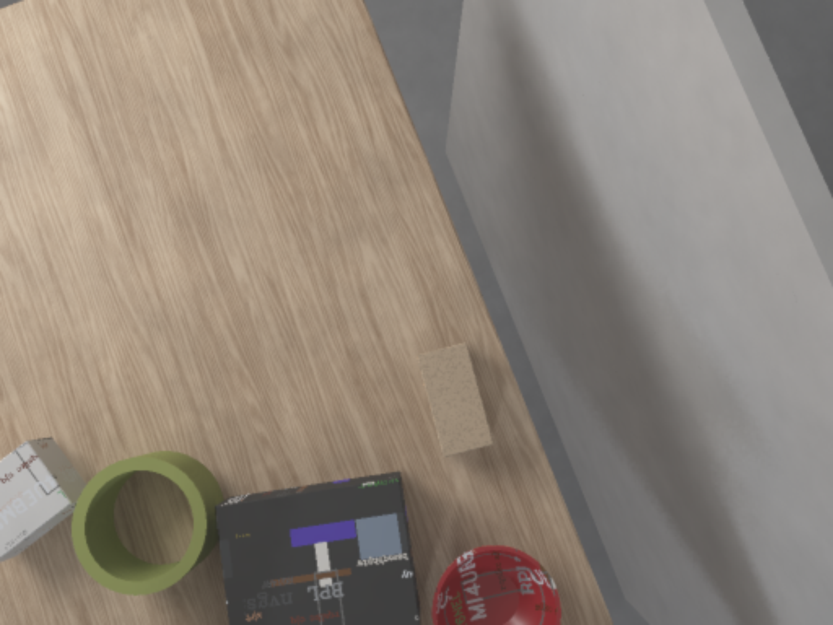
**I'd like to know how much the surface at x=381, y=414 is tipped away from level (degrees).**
0°

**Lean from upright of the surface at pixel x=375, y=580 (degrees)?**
90°

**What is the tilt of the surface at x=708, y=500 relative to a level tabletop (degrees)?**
90°

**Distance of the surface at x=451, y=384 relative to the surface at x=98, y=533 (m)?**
0.277 m

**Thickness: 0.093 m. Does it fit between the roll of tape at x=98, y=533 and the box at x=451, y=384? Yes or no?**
yes

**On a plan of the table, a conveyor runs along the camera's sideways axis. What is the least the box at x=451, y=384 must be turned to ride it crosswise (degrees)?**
14°

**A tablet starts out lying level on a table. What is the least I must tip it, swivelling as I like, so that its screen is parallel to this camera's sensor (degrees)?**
6°

